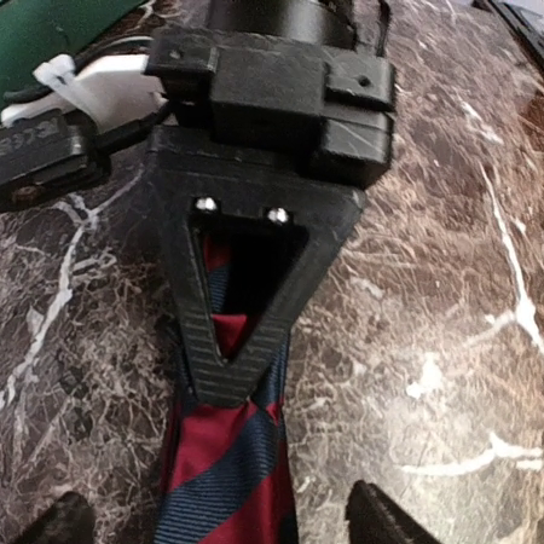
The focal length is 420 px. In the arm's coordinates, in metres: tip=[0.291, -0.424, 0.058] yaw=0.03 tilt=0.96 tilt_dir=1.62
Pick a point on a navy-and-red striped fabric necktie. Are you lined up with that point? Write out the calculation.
Navy-and-red striped fabric necktie: pixel (226, 522)
Going straight down, the gripper lands at: (224, 512)
Offset right in the image ≈ 0.000 m
Offset up in the image ≈ -0.003 m
Image right, in the arm's axes = (cos(yaw), sin(yaw)) = (cos(0.03), sin(0.03)) = (1.000, 0.030)
Image up, in the arm's axes = (-sin(yaw), cos(yaw)) = (-0.030, 1.000)
Move = offset right * image right + offset up * image up = 0.000 * (1.000, 0.030) + (-0.003) * (-0.030, 1.000) = (0.000, -0.003) m
Goal = tip + move = (0.291, -0.424) + (0.000, -0.003) = (0.291, -0.427) m
Distance to move = sqrt(0.000^2 + (-0.003)^2) = 0.003 m
Lined up (within 0.02 m)? 0.003 < 0.02, so yes
